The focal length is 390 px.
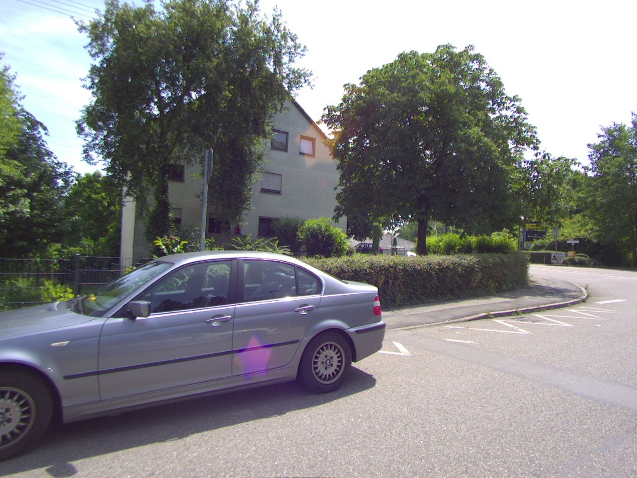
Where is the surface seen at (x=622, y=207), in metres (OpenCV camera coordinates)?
(26.61, -2.66, 35.59)

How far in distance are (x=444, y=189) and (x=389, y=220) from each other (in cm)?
2477

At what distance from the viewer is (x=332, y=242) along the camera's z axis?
21342 millimetres

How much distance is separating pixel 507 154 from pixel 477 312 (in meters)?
9.31

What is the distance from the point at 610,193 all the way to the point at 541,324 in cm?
3415

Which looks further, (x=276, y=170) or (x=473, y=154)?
(x=276, y=170)

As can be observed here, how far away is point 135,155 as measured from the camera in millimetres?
14528

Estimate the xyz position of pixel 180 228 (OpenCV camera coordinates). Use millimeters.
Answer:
(-6783, -470, 18932)

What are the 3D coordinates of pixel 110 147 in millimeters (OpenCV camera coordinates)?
(-7373, -3133, 13643)

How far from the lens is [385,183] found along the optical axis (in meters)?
16.8

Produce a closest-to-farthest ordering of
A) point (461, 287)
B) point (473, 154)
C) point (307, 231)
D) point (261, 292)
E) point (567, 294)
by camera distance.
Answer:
point (261, 292) → point (461, 287) → point (567, 294) → point (473, 154) → point (307, 231)

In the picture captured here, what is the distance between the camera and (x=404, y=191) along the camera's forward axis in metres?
16.4

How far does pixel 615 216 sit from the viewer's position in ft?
119

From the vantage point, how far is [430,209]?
15824 millimetres

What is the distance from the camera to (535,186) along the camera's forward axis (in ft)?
47.0

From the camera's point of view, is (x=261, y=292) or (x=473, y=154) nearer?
(x=261, y=292)

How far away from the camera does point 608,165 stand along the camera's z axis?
118 ft

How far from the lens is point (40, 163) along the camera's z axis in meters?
11.9

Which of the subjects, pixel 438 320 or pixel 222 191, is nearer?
pixel 438 320

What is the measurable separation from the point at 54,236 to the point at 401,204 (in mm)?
13523

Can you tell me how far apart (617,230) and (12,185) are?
41998 millimetres

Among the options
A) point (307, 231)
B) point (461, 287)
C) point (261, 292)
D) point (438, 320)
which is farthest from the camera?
point (307, 231)

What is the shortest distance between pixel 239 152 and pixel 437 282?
11.3 metres
